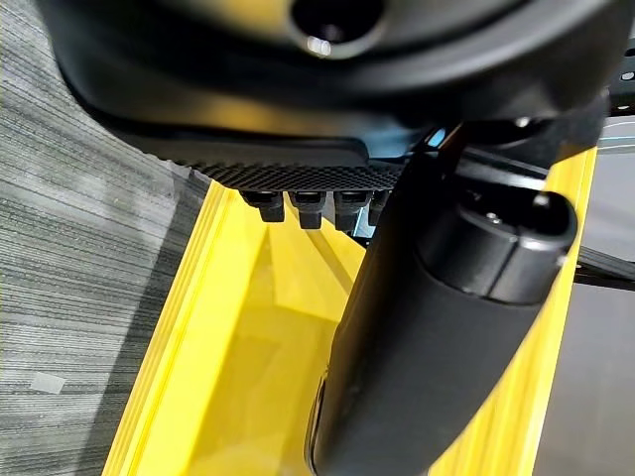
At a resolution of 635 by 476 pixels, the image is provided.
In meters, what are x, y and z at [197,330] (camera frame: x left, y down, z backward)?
(0.180, 0.112, -0.401)

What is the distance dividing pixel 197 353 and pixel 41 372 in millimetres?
242

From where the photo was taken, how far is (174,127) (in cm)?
5.6

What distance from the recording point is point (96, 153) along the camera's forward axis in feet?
1.429

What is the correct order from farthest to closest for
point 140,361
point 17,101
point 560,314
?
1. point 140,361
2. point 17,101
3. point 560,314

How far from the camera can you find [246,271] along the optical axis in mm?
445

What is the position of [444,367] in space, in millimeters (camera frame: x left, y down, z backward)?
(-25, 26, -65)

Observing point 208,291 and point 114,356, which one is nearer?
point 208,291

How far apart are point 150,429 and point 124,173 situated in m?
0.370

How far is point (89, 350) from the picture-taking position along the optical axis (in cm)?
46.3

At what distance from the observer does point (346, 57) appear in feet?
0.144

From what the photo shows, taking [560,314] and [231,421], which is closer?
[560,314]

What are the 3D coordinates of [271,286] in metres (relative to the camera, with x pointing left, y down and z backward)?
(0.098, 0.062, -0.482)

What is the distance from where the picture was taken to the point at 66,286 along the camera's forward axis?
1.419ft

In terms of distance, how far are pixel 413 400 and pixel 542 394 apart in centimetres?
16.6

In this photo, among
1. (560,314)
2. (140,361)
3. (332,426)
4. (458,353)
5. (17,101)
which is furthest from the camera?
(140,361)

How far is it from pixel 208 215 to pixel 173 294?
0.383 feet

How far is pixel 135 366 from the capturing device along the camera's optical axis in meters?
0.513

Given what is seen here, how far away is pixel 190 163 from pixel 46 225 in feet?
1.609

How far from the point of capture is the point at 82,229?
1.432 ft

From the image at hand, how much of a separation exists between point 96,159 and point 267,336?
0.369 metres

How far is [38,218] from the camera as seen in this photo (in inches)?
15.74
